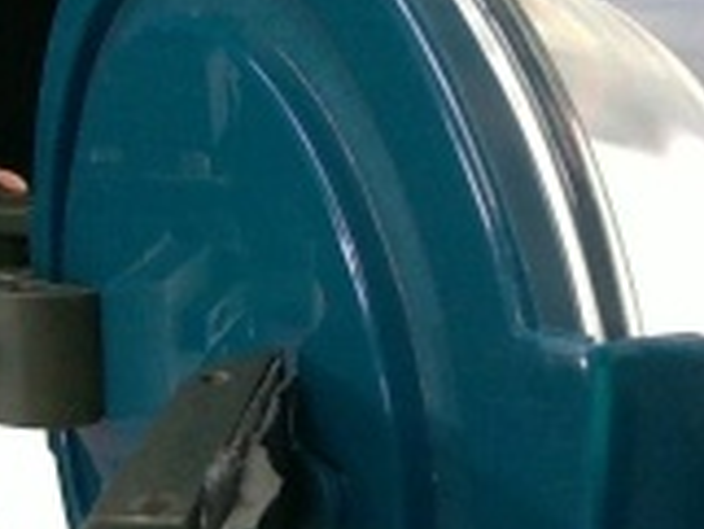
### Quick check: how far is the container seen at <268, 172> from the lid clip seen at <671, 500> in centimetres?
5.6

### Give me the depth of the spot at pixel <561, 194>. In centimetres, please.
7.8

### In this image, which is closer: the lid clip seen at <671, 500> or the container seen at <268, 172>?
lid clip

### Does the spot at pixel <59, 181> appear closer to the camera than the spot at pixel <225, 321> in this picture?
no

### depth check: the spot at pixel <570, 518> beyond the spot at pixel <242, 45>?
no

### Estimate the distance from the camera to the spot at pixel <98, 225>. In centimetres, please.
16.8

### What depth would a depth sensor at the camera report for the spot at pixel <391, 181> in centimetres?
8.7

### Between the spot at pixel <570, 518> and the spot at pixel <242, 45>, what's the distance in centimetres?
6.5

